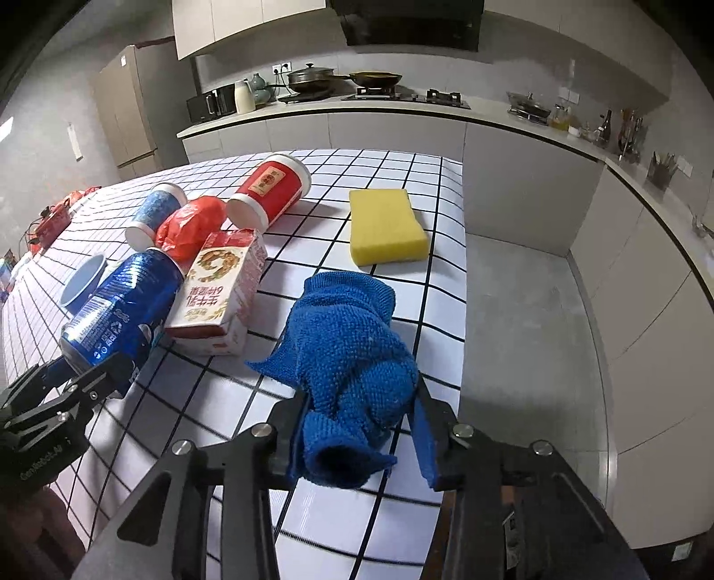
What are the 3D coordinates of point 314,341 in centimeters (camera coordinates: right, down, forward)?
(-1.7, 1.3, 10.3)

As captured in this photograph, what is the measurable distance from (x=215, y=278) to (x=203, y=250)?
0.044 metres

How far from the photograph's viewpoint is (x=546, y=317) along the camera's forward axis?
118.7cm

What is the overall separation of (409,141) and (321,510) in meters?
1.547

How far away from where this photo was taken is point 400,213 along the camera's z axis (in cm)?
23.5

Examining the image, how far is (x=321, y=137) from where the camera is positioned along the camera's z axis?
1.361m

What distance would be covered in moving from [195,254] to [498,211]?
1.634 meters

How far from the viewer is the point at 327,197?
0.310 m

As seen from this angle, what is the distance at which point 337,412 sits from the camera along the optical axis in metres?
0.092

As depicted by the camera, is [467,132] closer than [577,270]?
Yes

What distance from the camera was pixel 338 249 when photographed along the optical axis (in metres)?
0.243

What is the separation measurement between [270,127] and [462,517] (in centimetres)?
184.2

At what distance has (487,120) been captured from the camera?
1037mm

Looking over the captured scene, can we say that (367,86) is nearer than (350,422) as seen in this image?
No

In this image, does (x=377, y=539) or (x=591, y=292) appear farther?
(x=591, y=292)

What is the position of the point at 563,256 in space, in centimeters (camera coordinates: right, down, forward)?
(138.1, -34.8, 146.0)

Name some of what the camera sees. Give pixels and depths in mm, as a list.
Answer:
- milk carton (219,290): 170 mm
- blue cloth (353,357): 101 mm

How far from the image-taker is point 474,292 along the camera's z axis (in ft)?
4.342
